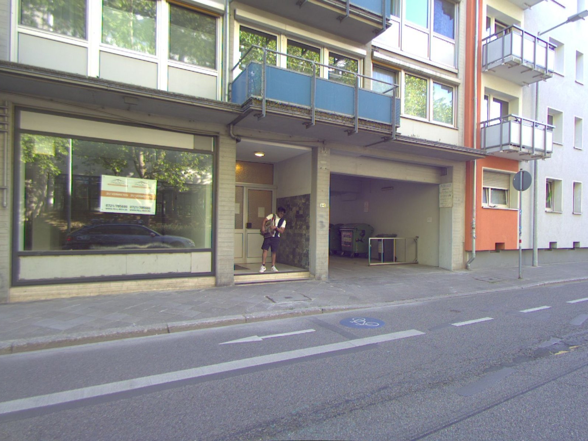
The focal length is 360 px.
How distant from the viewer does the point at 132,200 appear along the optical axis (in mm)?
7621

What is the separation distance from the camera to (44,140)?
283 inches

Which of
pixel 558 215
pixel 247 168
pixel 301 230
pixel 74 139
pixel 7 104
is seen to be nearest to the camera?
pixel 7 104

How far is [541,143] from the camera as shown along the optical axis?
1200cm

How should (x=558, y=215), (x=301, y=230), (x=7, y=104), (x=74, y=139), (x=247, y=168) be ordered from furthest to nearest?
(x=558, y=215) → (x=247, y=168) → (x=301, y=230) → (x=74, y=139) → (x=7, y=104)

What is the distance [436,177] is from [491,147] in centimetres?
194

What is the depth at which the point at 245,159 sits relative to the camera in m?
11.2

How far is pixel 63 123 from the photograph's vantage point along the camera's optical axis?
277 inches

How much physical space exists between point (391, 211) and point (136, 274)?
1017cm

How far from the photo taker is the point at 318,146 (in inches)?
373

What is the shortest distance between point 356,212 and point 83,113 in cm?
1185

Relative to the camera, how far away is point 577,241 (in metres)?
15.3

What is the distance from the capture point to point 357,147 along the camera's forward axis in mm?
10052

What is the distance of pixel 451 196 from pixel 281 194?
5685 millimetres

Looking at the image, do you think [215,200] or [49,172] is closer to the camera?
[215,200]

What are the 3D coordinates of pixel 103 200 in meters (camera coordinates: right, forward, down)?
(-3.76, 7.39, -0.38)

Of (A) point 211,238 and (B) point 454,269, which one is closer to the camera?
(A) point 211,238

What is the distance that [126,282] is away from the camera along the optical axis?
7.51 metres

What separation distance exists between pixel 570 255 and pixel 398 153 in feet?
35.5

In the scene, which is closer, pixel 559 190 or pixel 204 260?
pixel 204 260

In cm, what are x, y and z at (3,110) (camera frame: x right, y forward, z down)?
(-500, 657, -183)

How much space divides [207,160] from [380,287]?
16.7ft

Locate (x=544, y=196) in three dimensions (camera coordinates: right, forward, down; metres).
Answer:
(10.68, 14.84, -1.00)
